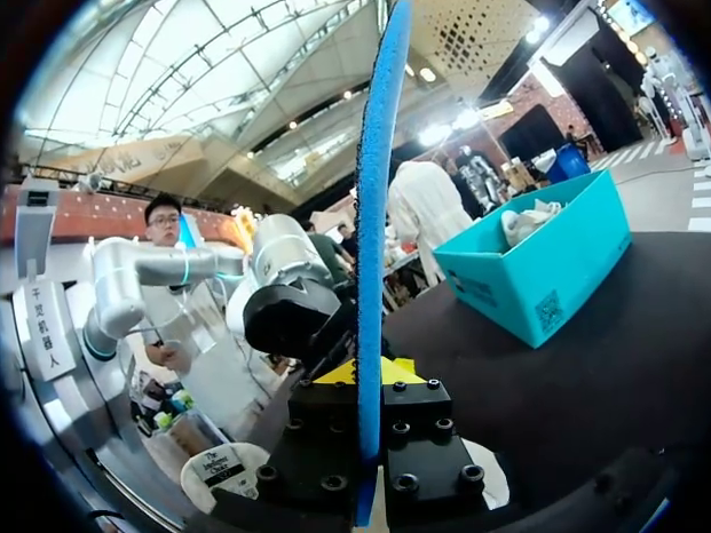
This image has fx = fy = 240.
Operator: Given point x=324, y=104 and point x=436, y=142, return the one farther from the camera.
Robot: Point x=436, y=142.
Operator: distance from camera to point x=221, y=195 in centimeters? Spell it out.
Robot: Five hundred forty-seven centimetres.
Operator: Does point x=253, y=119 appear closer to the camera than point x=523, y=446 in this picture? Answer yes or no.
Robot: No.
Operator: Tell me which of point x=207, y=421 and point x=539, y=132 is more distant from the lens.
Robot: Point x=539, y=132.
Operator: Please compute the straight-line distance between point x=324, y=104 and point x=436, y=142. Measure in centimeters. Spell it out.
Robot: Three hundred twenty-three centimetres.
